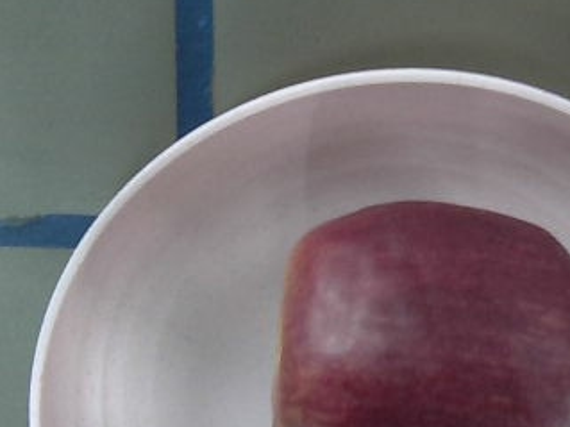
point (351, 390)/point (154, 2) farther from lens: point (154, 2)
lens-to-point (504, 120) distance (cm): 19.9
measured distance point (351, 390) to point (154, 2) (cm): 11.7
point (358, 360) camera range (cm): 15.8
point (161, 59) distance from lens (cm): 22.3
